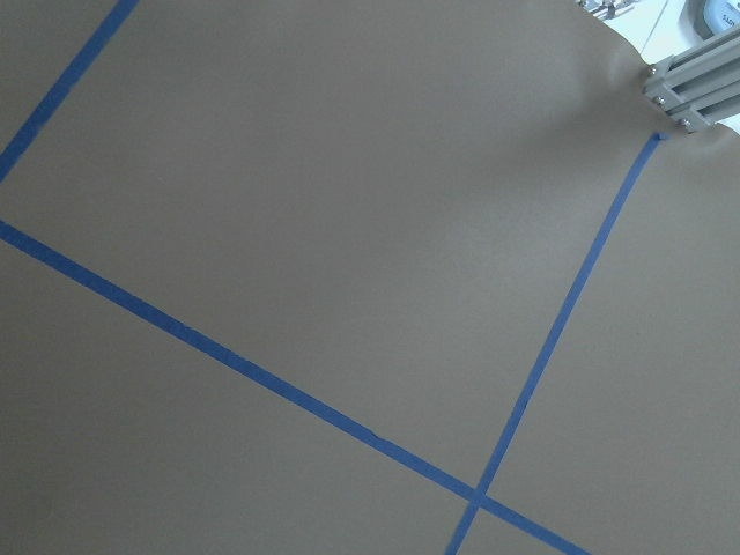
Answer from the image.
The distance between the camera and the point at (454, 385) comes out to 41 cm.
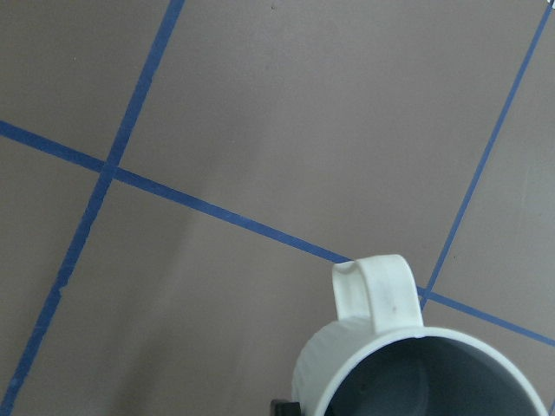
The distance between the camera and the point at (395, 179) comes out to 45 cm.
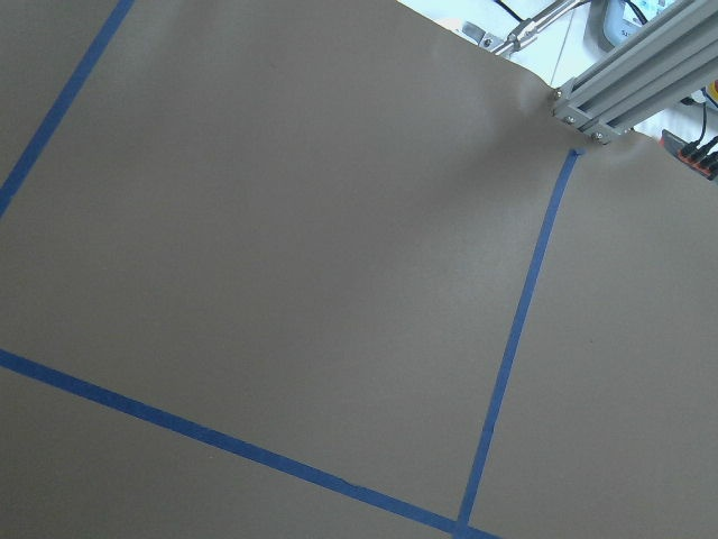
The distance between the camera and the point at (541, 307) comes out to 46 cm.
